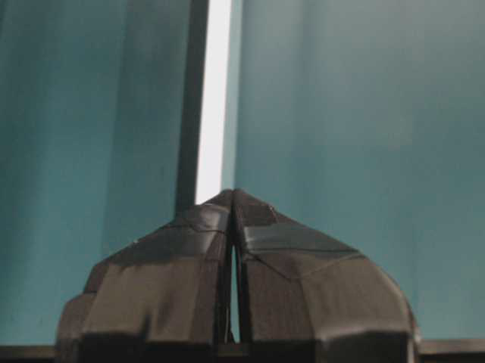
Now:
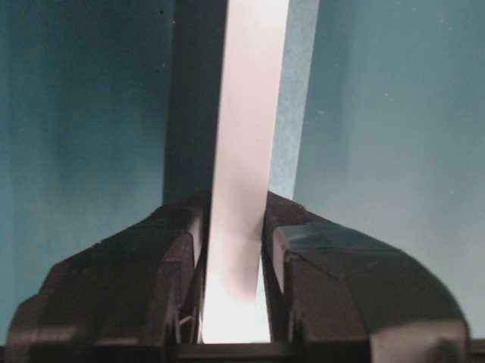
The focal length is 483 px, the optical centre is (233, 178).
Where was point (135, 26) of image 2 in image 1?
[152, 191]
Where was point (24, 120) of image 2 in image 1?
[95, 235]
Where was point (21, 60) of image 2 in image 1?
[97, 207]
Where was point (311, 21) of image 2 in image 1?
[232, 186]
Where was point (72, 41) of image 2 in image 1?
[122, 198]
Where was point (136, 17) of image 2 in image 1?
[152, 187]
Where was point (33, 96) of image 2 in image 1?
[101, 223]
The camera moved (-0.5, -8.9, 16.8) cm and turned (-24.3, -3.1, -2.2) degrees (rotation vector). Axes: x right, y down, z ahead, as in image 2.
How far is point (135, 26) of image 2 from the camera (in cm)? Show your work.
In image 1: (152, 191)
Lens distortion: small
With the camera's turn undone = (152, 191) rotated by (24.3, 3.1, 2.2) degrees = (177, -27)
Parallax in y = -27 - 26 = -53 px
Pixels from centre = -27 - 178 = -205 px
Depth = (focal length * move down - pixels from centre * move ahead) / parallax = (483 * (-8.9) - (-205) * 16.8) / (-53) = (-4298.7 - (-3444)) / (-53) = -854.7 / (-53) = 16.1 cm
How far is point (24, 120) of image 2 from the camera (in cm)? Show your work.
In image 1: (95, 235)
Lens distortion: small
With the camera's turn undone = (95, 235) rotated by (24.3, 3.1, 2.2) degrees = (120, 21)
Parallax in y = 21 - 120 = -99 px
Pixels from centre = 21 - 178 = -157 px
Depth = (focal length * move down - pixels from centre * move ahead) / parallax = (483 * (-8.9) - (-157) * 16.8) / (-99) = (-4298.7 - (-2637.6)) / (-99) = -1661.1 / (-99) = 16.8 cm
